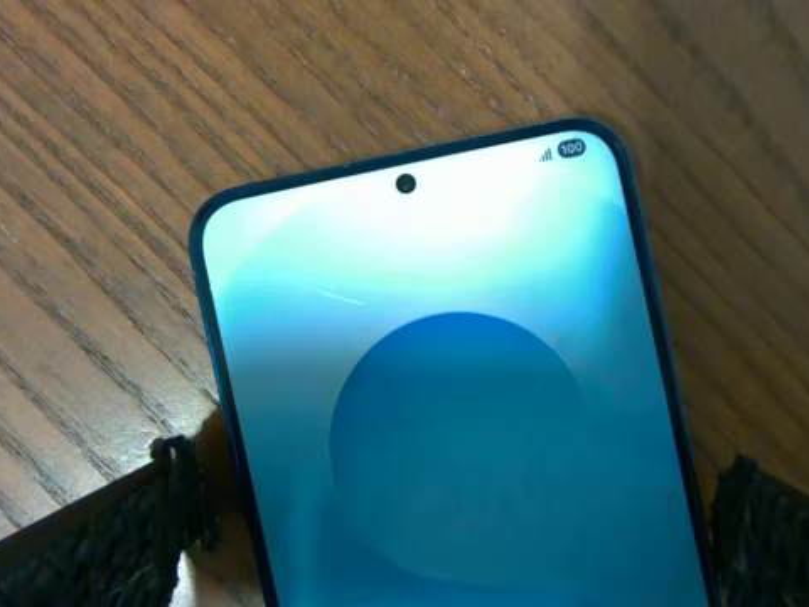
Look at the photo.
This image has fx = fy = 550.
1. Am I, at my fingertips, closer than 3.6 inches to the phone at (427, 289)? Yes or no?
yes
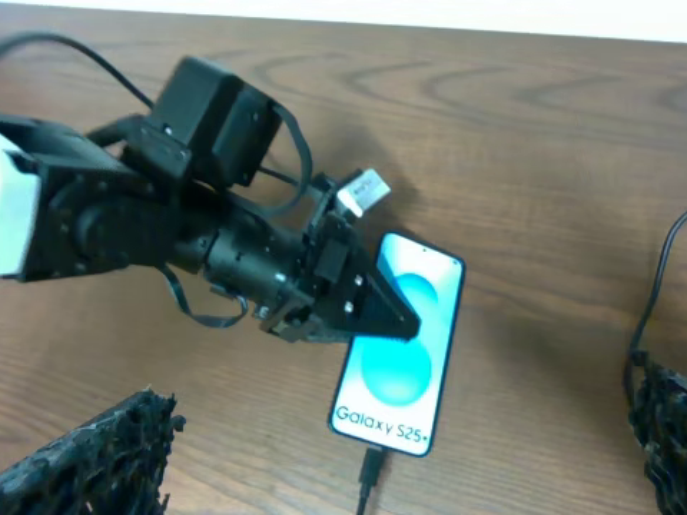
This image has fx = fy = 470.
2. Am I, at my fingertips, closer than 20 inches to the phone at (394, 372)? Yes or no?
yes
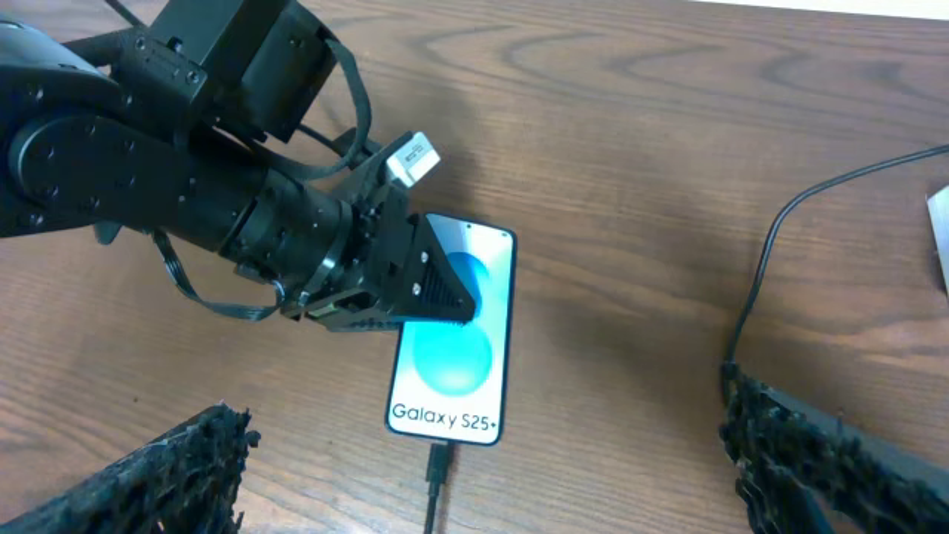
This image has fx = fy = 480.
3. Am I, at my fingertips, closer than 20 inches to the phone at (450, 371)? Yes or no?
yes
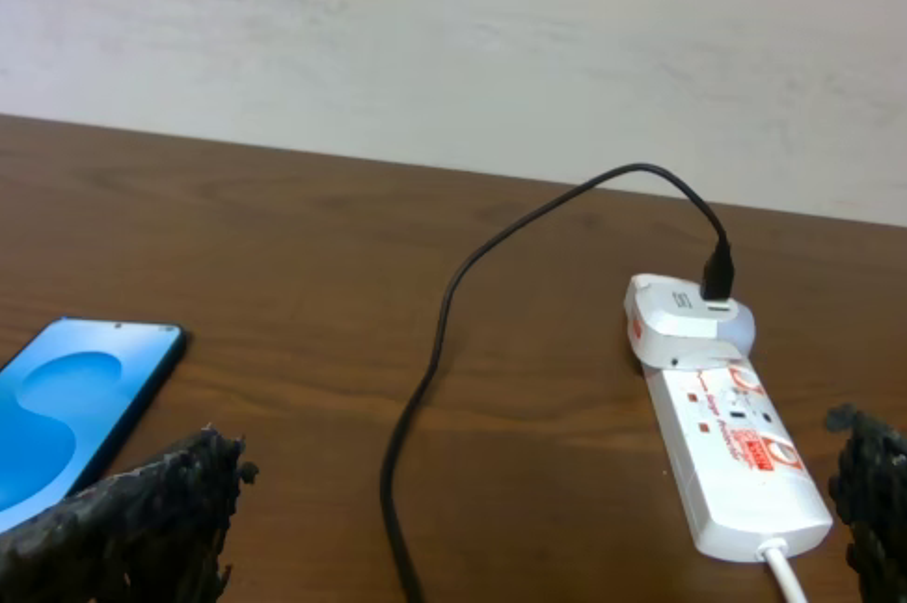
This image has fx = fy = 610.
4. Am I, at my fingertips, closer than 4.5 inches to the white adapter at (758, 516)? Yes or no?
no
